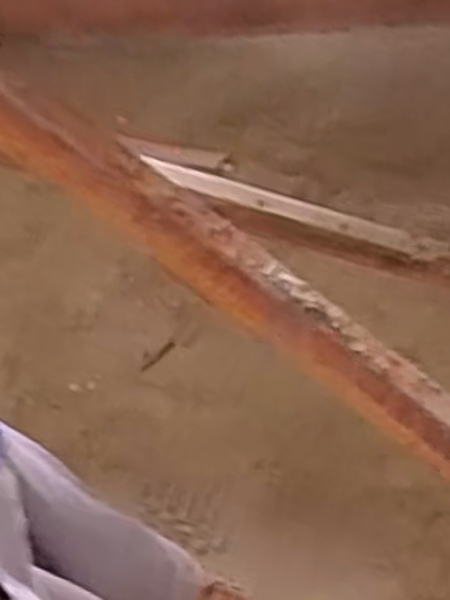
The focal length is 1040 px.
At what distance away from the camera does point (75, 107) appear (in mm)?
768

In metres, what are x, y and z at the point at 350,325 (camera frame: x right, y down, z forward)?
(0.103, 0.021, 0.848)

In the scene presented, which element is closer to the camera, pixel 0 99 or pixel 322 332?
pixel 0 99

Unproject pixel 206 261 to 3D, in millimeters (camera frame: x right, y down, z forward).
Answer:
(-14, -29, 821)

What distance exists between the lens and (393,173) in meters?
1.912

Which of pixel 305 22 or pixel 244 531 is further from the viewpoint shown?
pixel 244 531

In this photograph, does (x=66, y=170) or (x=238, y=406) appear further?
(x=238, y=406)

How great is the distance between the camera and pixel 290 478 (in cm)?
163.3

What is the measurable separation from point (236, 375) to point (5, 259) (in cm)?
44.8

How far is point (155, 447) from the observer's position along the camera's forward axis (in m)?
1.713

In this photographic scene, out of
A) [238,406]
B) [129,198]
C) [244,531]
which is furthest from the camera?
[238,406]

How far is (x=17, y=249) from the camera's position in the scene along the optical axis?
5.974 feet

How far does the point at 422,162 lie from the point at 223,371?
539 millimetres

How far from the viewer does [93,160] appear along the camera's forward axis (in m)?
0.767

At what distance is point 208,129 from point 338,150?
0.840ft

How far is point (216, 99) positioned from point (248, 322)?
1.215m

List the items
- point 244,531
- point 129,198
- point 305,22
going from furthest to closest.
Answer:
1. point 244,531
2. point 129,198
3. point 305,22

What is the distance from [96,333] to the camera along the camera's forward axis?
5.869 ft

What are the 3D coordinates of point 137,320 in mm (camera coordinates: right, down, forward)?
(-147, 37, 1780)

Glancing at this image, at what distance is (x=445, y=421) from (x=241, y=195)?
59.4cm

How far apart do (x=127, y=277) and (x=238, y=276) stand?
0.985 metres

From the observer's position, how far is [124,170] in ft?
2.563

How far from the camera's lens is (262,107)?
6.494ft
